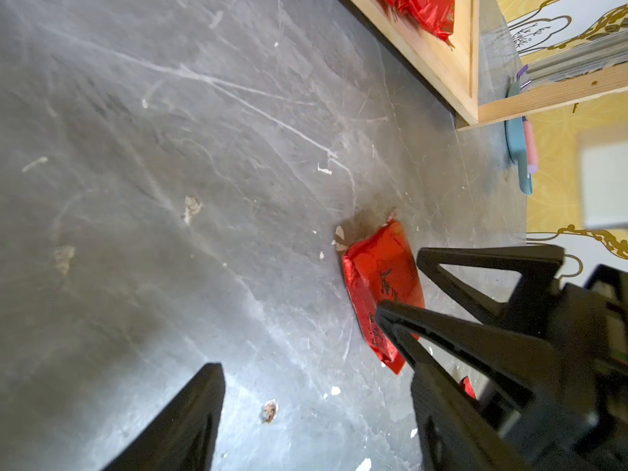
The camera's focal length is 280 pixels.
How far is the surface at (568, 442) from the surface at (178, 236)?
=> 15.7 centimeters
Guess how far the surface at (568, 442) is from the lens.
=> 9.5 centimeters
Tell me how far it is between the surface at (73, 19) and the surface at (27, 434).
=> 12.6 centimeters
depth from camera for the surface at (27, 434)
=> 8.7 centimeters
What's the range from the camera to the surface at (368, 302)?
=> 17.9 centimeters
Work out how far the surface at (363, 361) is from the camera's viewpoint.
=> 20.2 centimeters
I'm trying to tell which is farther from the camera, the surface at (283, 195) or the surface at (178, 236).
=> The surface at (283, 195)
